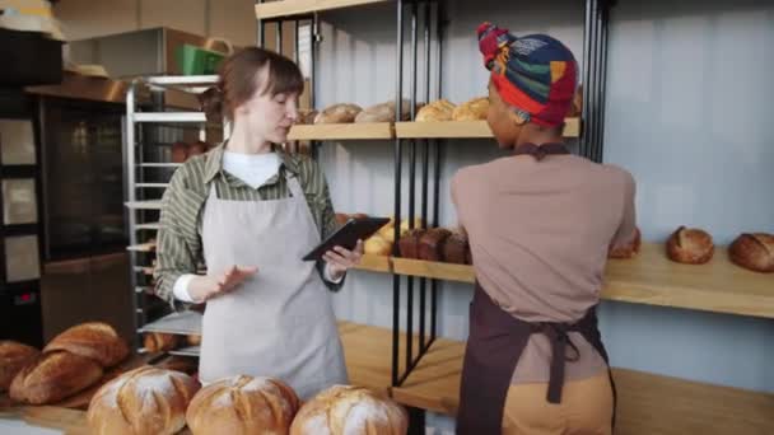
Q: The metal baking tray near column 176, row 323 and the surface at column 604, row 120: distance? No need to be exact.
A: Around 1.9 m, point to point.
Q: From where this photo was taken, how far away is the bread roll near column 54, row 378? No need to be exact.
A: Its depth is about 1.7 m.
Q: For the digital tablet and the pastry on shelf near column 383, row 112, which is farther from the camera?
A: I think the pastry on shelf.
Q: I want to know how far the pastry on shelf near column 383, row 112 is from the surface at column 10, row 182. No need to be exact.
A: Roughly 1.8 m.
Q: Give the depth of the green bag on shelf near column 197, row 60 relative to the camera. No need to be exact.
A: 3.3 m from the camera.
